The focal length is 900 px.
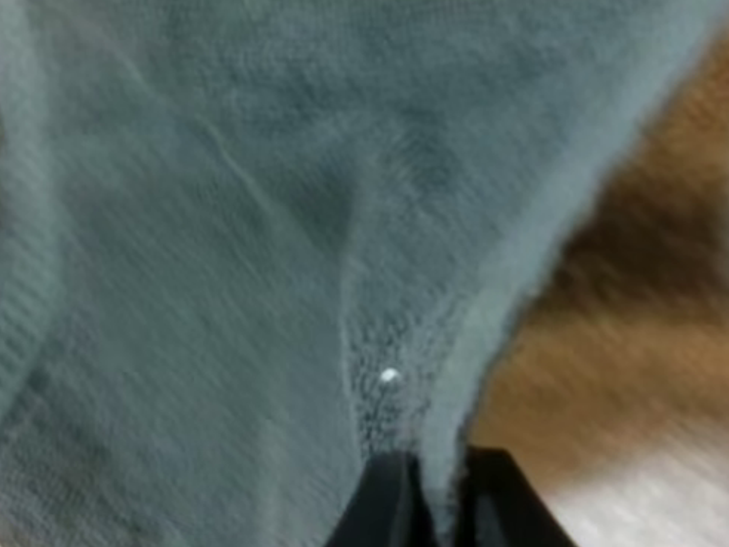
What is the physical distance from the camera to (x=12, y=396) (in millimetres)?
214

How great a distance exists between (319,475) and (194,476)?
3.6 cm

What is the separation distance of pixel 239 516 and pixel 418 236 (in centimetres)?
8.0

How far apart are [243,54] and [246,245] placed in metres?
0.04

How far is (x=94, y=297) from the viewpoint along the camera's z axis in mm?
201

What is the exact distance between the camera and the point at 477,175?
0.14m

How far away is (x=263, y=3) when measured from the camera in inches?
6.13

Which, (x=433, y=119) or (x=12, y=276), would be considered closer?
(x=433, y=119)

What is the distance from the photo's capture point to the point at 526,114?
13.7 centimetres

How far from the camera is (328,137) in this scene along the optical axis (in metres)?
0.16

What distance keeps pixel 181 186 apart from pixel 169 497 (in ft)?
0.23

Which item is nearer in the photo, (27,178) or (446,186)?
(446,186)

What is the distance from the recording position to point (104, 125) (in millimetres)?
186

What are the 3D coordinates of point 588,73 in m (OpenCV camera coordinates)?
(0.032, -0.029, 0.131)

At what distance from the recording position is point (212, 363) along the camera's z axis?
0.18 meters

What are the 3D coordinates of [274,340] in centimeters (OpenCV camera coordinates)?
(-1.7, 1.3, 17.4)

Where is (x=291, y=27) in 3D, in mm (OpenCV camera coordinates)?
(-12, -41, 153)

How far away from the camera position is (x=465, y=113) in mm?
142

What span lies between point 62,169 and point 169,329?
0.04 m

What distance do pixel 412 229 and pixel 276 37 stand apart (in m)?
0.04
